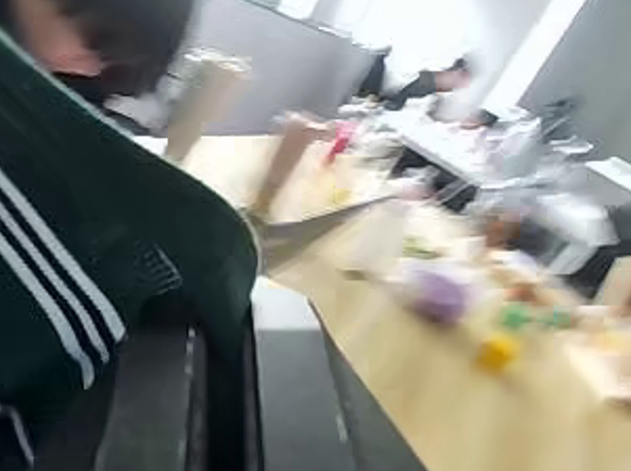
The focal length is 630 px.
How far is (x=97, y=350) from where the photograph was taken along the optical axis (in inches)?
3.29

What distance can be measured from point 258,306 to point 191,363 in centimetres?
1.4

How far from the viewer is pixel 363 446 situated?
6.4 centimetres

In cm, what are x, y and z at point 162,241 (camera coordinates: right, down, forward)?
(-2.1, 0.1, 8.7)

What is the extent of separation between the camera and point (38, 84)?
0.090 meters

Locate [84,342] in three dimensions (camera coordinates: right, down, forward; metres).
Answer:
(-0.032, 0.015, 0.084)

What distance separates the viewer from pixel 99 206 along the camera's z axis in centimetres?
8.8

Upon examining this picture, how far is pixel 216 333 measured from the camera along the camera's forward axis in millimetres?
82

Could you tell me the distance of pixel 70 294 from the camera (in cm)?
8.5

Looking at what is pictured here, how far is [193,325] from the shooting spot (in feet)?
0.258

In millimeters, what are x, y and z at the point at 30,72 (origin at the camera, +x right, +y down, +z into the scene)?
(-42, -24, 90)

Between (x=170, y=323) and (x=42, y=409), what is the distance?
0.026 meters

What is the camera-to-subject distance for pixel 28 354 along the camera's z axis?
0.278 feet

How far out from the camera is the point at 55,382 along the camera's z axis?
0.275 feet
